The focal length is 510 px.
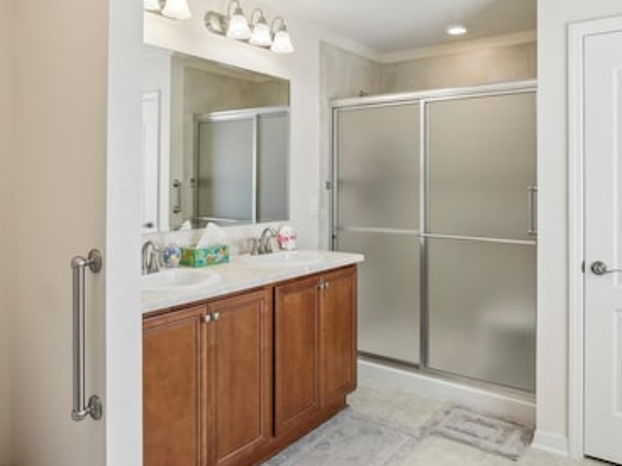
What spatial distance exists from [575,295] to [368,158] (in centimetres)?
165

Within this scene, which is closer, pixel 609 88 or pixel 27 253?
pixel 27 253

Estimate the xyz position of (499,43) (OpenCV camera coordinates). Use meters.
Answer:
(1.44, -1.45, 3.74)

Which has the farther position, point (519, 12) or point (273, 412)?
point (519, 12)

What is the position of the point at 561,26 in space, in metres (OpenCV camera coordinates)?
(1.25, -1.04, 2.43)

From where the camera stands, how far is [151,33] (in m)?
2.45

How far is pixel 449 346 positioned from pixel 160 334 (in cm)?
208

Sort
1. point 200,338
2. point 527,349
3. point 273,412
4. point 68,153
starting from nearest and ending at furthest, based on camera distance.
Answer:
point 68,153, point 200,338, point 273,412, point 527,349

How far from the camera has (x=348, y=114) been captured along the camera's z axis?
3674 mm

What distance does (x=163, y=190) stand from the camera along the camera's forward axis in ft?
8.67

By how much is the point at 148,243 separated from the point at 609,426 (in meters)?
2.37

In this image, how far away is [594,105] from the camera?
2.38m

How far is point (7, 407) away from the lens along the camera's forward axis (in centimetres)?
212

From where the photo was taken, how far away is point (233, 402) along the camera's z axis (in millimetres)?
2309

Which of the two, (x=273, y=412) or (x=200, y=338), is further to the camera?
(x=273, y=412)

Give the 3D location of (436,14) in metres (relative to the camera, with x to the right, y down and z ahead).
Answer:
(0.82, -1.43, 3.20)

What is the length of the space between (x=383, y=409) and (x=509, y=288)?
1.05m

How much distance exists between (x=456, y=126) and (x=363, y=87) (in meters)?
1.12

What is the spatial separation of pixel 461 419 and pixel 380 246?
121 centimetres

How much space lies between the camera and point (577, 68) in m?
2.39

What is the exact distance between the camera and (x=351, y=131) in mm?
3673

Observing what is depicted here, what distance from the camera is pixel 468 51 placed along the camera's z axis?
12.8ft

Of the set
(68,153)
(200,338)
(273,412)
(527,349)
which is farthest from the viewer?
(527,349)
